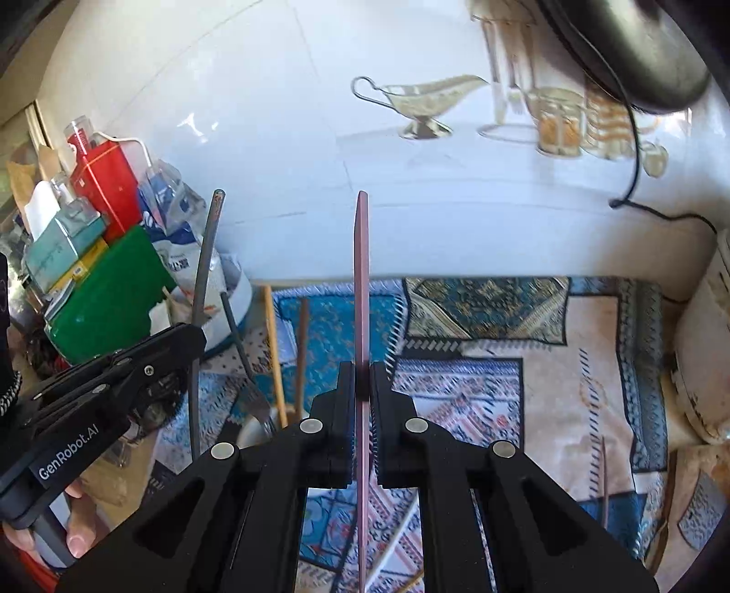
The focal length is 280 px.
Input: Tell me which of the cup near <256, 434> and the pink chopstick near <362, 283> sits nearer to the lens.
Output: That's the pink chopstick.
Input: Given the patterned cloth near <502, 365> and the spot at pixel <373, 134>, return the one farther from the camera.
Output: The patterned cloth near <502, 365> is further.
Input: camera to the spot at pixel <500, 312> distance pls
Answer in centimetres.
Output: Maybe 36.9 cm.
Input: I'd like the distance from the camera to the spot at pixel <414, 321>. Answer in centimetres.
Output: The spot at pixel <414, 321> sits about 41.2 cm away.
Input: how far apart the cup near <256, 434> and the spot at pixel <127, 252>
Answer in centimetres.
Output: About 41.0 cm.
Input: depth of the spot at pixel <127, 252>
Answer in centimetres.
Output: I'd estimate 38.5 cm.
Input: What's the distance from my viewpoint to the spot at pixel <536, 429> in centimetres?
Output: Estimated at 25.4 cm.
